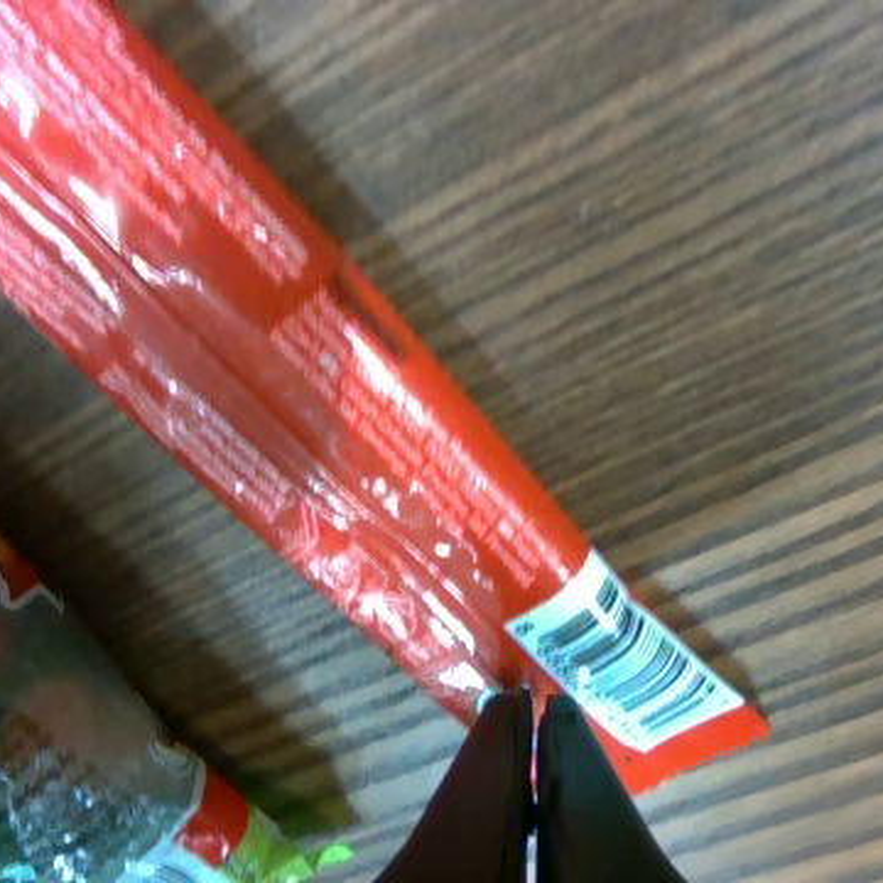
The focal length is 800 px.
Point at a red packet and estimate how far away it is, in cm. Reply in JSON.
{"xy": [8, 106], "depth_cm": 6.9}
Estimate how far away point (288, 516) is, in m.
0.090
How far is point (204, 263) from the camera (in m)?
0.075
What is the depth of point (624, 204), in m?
0.082
